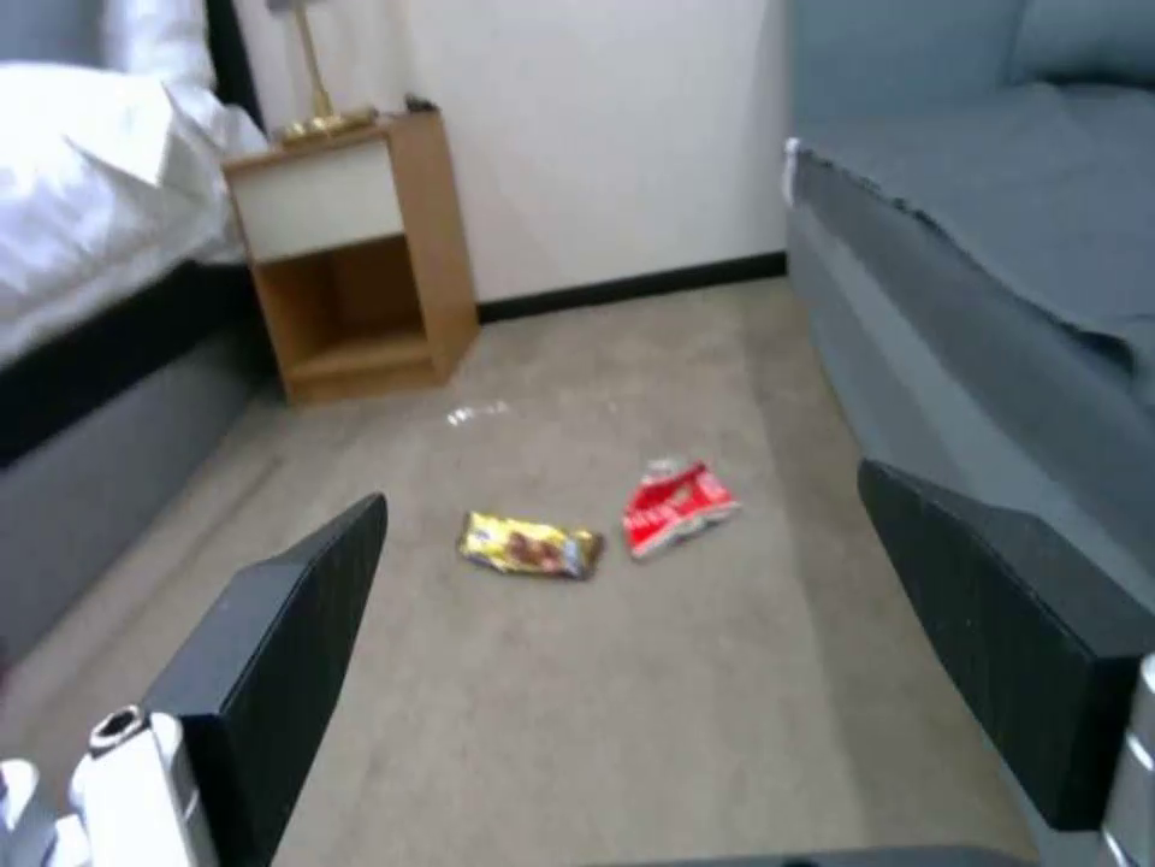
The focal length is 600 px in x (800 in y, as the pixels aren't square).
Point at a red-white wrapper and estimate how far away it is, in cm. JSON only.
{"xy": [677, 506], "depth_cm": 80.7}
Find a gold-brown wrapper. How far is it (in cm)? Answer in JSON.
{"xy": [531, 547], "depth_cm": 81.6}
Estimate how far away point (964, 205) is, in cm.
53.0
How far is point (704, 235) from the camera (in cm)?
149.2
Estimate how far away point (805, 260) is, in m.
1.067
